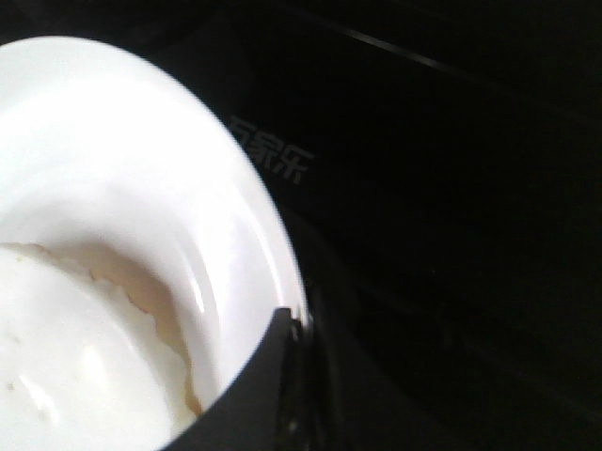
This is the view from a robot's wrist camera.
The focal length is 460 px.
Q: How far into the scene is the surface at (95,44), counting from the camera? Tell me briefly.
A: The range from the camera to the surface at (95,44) is 13.3 centimetres.
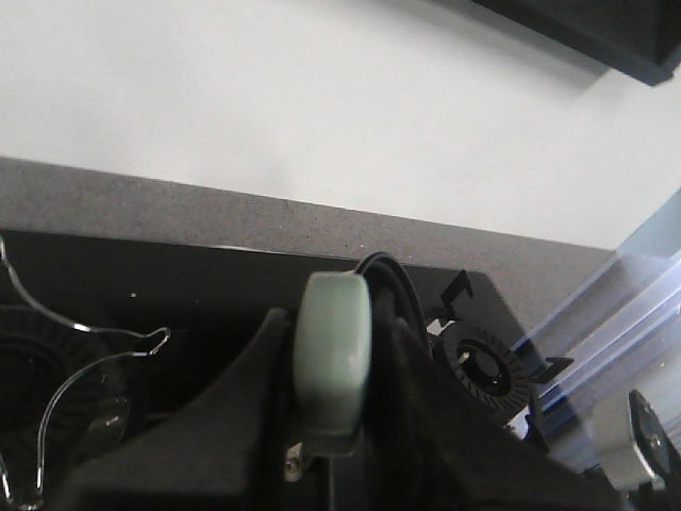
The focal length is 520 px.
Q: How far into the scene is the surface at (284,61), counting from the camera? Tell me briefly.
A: The range from the camera to the surface at (284,61) is 52.5 centimetres.
